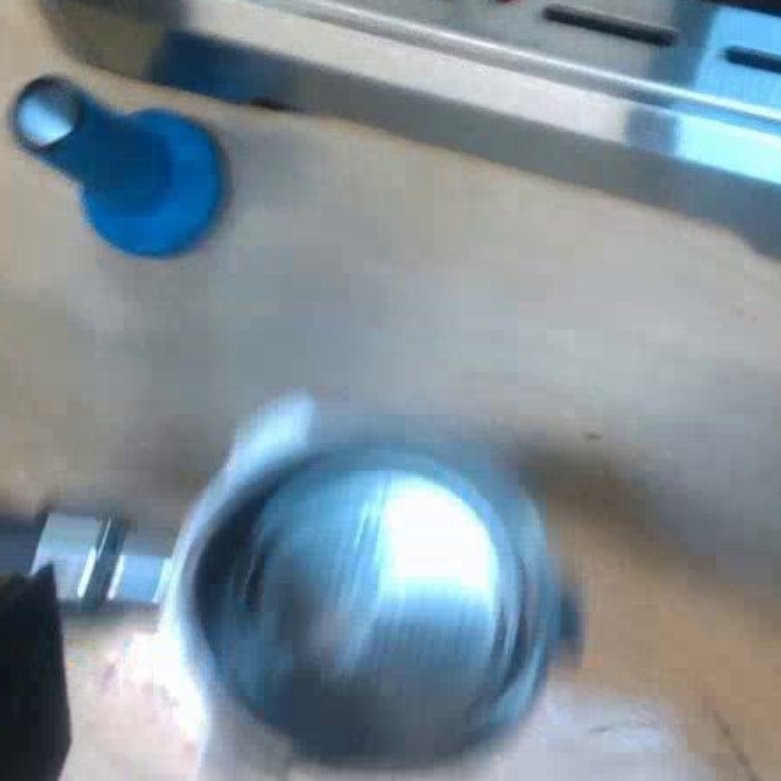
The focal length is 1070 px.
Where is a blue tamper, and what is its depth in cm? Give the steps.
Position in the image: (148, 171)
Edges: (14, 137), (219, 205)
Apparent span = √((219 - 14)² + (205 - 137)²) = 216 px
Actual span ≈ 6.9 cm
Distance from the camera = focal length · actual span / apparent span = 1070 · 6.9 / 216 = 34.2 cm
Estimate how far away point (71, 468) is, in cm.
36.9
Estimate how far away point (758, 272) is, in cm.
32.2
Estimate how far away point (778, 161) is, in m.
0.270
